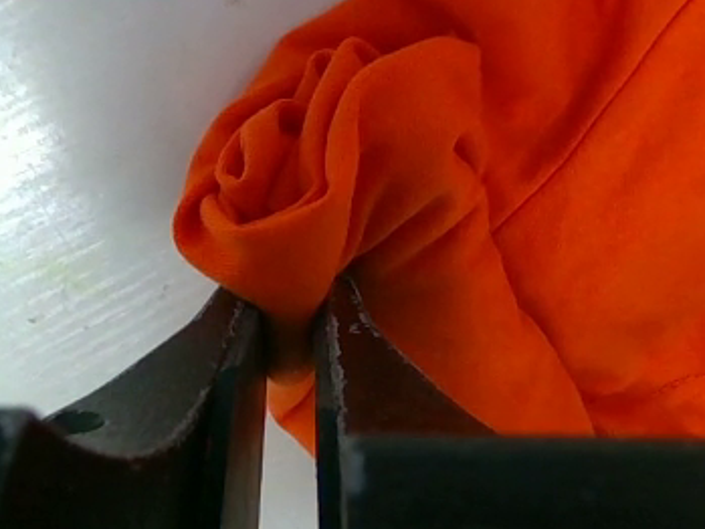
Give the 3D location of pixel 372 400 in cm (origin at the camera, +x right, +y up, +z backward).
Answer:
(0.2, -1.4, -8.4)

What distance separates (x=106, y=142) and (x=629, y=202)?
4.20 inches

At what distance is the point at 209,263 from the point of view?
131 mm

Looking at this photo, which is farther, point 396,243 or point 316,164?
point 396,243

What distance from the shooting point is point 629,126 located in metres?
0.158

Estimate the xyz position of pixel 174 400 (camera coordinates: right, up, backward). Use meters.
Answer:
(-0.018, -0.014, -0.083)

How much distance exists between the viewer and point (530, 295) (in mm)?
177

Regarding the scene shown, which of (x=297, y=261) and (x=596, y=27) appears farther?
(x=596, y=27)

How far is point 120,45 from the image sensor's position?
0.431 ft

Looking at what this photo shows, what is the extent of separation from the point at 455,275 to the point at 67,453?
127mm

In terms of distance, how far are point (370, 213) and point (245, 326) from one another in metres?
0.043

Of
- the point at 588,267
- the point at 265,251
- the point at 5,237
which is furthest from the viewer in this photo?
the point at 588,267

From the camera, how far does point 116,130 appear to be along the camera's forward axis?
0.460 ft

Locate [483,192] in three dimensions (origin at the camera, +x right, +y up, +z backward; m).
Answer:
(0.026, 0.014, -0.157)

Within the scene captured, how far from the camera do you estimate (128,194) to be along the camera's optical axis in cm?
14.9

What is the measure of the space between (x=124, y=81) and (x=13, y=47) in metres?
0.019

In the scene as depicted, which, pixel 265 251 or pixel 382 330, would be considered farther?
pixel 382 330

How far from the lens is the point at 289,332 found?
0.125m

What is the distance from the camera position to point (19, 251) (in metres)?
0.150

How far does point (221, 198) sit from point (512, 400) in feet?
0.270

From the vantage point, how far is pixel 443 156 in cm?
14.3

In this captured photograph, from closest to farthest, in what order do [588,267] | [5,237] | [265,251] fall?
[265,251] → [5,237] → [588,267]

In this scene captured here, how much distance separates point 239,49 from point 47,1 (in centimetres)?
3.3
